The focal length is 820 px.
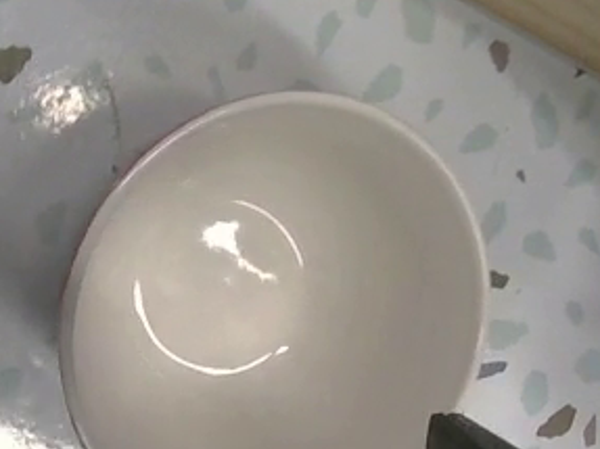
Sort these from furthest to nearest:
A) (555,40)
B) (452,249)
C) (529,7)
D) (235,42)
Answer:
(555,40) > (529,7) > (235,42) > (452,249)

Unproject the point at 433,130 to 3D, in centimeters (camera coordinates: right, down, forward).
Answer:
(4.5, -3.1, 28.5)

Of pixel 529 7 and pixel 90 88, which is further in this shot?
pixel 529 7

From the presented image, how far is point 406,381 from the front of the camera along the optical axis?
0.236 m

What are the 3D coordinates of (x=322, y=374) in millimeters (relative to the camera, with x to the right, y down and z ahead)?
(7, 47, 251)

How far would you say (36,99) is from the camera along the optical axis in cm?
22.4

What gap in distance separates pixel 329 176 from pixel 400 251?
30 mm

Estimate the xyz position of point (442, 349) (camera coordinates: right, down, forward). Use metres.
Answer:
(0.039, 0.035, 0.230)

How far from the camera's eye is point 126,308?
24.2cm

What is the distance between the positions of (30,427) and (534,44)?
0.704 feet

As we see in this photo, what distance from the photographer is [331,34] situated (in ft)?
0.866

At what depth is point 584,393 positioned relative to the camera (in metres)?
0.335

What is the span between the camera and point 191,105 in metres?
0.245

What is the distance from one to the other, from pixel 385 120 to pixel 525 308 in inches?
5.58

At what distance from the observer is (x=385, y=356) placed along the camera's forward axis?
9.55 inches

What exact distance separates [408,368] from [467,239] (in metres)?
0.043

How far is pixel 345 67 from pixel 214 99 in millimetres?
46

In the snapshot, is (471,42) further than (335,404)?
Yes

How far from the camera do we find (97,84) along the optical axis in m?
0.232

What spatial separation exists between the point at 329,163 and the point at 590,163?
13.5 centimetres

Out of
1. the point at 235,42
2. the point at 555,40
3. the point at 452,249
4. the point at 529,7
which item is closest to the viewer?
the point at 452,249

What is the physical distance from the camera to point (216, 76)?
0.248 m
